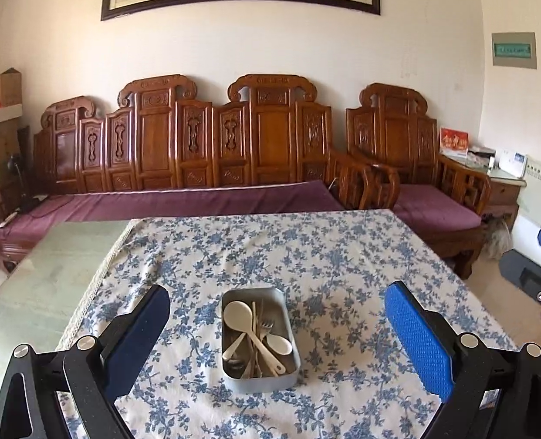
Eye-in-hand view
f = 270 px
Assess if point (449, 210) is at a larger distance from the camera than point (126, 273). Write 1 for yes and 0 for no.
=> 1
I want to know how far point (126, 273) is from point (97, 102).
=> About 5 ft.
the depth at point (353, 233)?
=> About 3 ft.
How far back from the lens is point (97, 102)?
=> About 5 ft.
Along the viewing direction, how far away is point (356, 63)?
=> About 5 ft.
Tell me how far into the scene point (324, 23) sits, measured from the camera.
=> About 4 ft.
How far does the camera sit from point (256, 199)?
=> About 4 ft.
